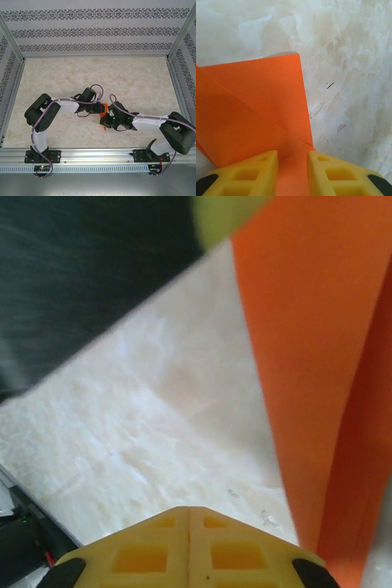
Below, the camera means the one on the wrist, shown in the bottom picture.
Question: Left of the end effector or right of it, where's the paper at (331, 362)?
Answer: Right

Question: What's the remaining forward stroke to the paper at (331, 362)?
Answer: 9 millimeters

